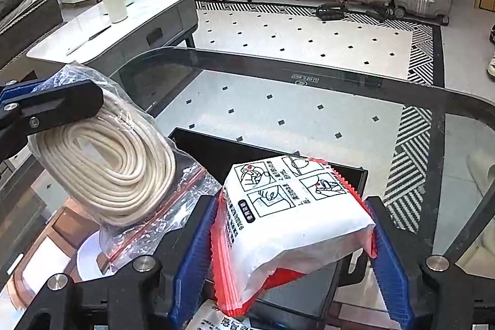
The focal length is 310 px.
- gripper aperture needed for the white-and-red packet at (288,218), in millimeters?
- 54 millimeters.
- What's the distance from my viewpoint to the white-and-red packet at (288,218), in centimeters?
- 9.3 centimeters.
